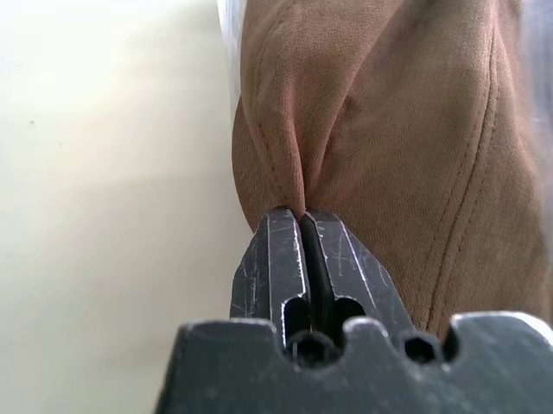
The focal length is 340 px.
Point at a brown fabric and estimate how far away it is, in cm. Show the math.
Location: (381, 114)
Edge pixels: (233, 167), (534, 167)
Size in the image = 534 - 233 = 301 px
Actual size ≈ 9.7 cm
Depth = focal length · actual size / size in the image = 340 · 9.7 / 301 = 11.0 cm
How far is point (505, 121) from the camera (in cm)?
10.9
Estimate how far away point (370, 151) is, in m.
0.108
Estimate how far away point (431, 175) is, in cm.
10.7
